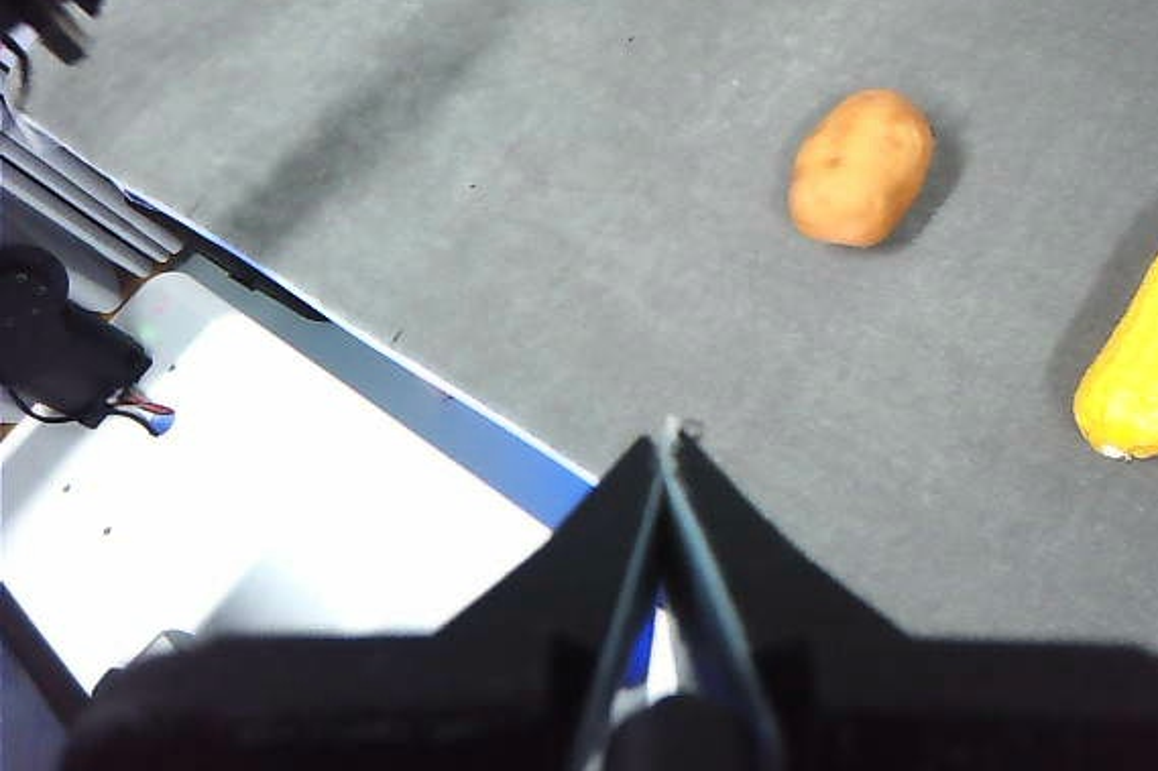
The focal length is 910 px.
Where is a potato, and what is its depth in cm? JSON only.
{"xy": [861, 165], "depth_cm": 44.4}
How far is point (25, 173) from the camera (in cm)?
144.9
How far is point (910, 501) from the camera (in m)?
0.415
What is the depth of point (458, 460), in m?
0.495
